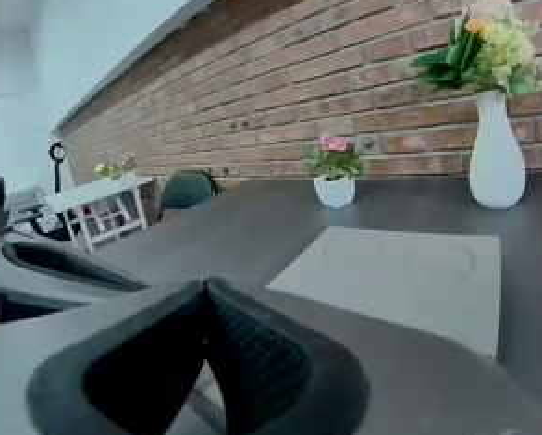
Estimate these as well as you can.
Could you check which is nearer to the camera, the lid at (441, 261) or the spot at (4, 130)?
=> In the comparison between the lid at (441, 261) and the spot at (4, 130), the closer to the camera is the lid at (441, 261).
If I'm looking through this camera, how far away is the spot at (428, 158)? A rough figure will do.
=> The spot at (428, 158) lies at roughly 656 mm from the camera.
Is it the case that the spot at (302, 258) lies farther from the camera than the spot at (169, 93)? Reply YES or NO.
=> NO
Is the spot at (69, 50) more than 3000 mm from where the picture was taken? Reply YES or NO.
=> NO
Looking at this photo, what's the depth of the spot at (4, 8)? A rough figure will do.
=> Relative to the camera, the spot at (4, 8) sits at a depth of 1721 mm.
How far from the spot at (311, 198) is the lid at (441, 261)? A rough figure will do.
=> The actual distance between the lid at (441, 261) and the spot at (311, 198) is close to 437 mm.
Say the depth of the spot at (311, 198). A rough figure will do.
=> The scene depth at the spot at (311, 198) is 733 mm.
